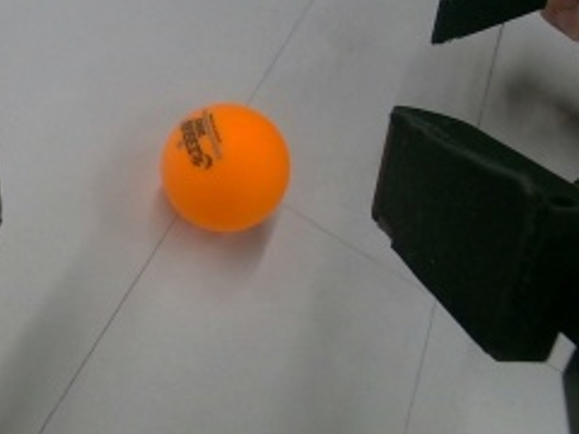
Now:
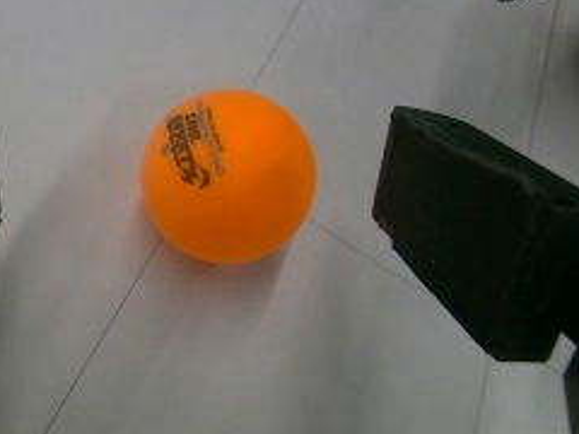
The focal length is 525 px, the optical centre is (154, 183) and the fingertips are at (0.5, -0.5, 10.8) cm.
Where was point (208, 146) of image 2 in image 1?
[211, 139]
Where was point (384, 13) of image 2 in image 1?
[351, 53]
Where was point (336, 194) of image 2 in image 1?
[311, 189]
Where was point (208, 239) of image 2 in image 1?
[211, 209]
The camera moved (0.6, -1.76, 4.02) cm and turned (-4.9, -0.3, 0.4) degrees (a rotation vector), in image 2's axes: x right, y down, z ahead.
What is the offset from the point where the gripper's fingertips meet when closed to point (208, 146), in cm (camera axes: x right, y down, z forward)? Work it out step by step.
Match in image 1: (211, 139)
Lens distortion: small
With the camera's turn undone = (211, 139) rotated by (4.9, 0.3, -0.4) degrees = (214, 93)
Parallax in y = 93 - 146 = -53 px
Pixels from centre = 93 - 183 = -90 px
Depth = (focal length × move down - pixels from centre × move ahead) / parallax = (525 × (-1.76) - (-90) × 4.02) / (-53) = (-924 - (-361.8)) / (-53) = -562.2 / (-53) = 10.6 cm
Right of the camera = (x - centre x) × depth / focal length = (208 - 154) × 10.6 / 525 = 1.1 cm
Down from the camera = (y - centre y) × depth / focal length = (146 - 183) × 10.6 / 525 = -0.7 cm
From the fingertips = (right, down, depth) - fingertips = (1.1, -0.7, 10.6) - (0.5, -0.5, 10.8) = (0.6, -0.2, -0.2) cm
Between the fingers? yes
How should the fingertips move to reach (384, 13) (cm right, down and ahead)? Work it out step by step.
Match in image 1: (351, 53)
Lens distortion: small
With the camera's turn undone = (351, 53) rotated by (4.9, 0.3, -0.4) degrees = (358, 2)
Parallax in x = 358 - 384 = -26 px
Pixels from centre = 358 - 154 = 204 px
Depth = (focal length × move right - pixels from centre × move ahead) / parallax = (525 × 0.6 - 204 × 4.02) / (-26) = (315 - 820.08) / (-26) = -505.08 / (-26) = 19.4 cm
Right of the camera ≈ 8.6 cm
Down from the camera ≈ -6.4 cm
From the fingertips = (right, down, depth) - fingertips = (8.6, -6.4, 19.4) - (0.5, -0.5, 10.8) = (8.1, -5.9, 8.6) cm
Between the fingers? no
